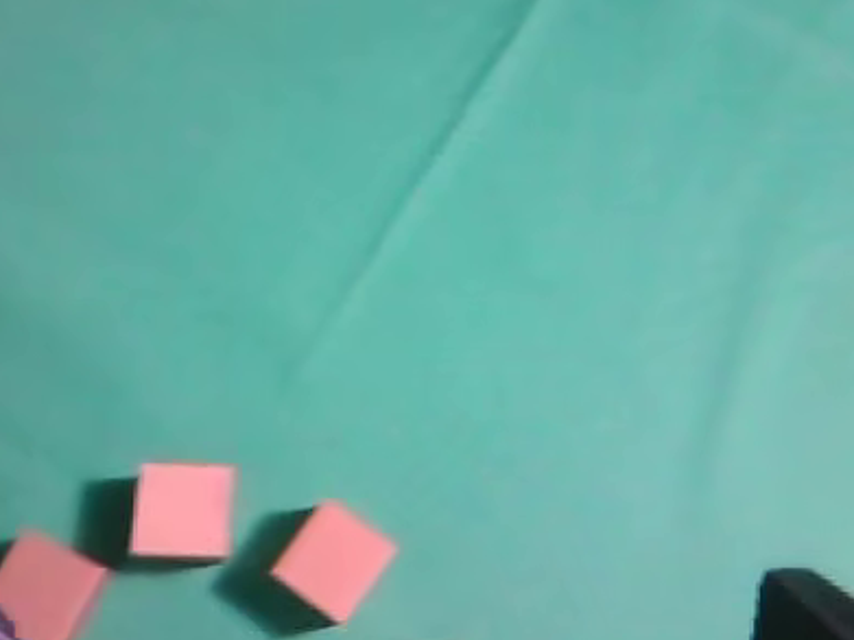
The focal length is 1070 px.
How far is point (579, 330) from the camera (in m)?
0.415
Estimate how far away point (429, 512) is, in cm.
38.5
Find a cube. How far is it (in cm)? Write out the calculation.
Position in the image: (335, 555)
Edges: (306, 599), (362, 522)
Size in pixels = sqrt((362 - 306)^2 + (599 - 522)^2) = 95 px
Actual size ≈ 3.0 cm
Distance from the camera = focal length * actual size / size in pixels = 1070 * 3.0 / 95 = 33.8 cm
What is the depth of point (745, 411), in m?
0.416
